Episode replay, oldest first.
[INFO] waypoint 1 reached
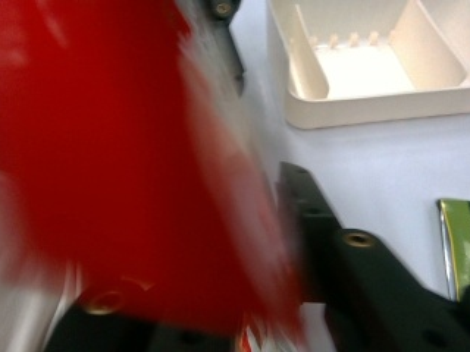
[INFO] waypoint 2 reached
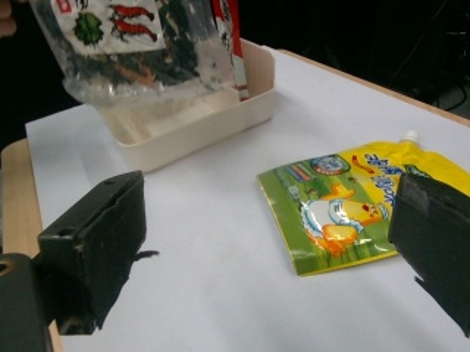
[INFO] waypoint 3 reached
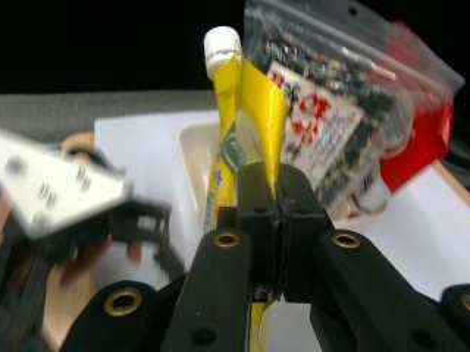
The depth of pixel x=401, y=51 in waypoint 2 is 1.43 m.
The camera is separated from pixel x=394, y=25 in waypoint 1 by 0.38 m.
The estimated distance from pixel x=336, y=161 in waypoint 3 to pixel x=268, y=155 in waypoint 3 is 0.24 m.
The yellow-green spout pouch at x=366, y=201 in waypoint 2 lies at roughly 0.30 m from the camera.
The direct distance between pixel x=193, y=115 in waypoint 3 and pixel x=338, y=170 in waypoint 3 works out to 0.29 m.
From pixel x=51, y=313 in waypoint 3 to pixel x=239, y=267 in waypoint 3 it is 0.34 m.
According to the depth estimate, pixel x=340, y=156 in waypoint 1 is 0.31 m from the camera.
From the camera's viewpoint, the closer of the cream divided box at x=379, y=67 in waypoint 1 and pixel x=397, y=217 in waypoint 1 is pixel x=397, y=217 in waypoint 1.
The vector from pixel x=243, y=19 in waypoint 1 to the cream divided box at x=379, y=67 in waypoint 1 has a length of 0.19 m.
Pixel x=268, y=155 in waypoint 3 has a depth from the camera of 0.10 m.
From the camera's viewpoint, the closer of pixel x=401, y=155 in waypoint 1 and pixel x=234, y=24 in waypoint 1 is pixel x=401, y=155 in waypoint 1.
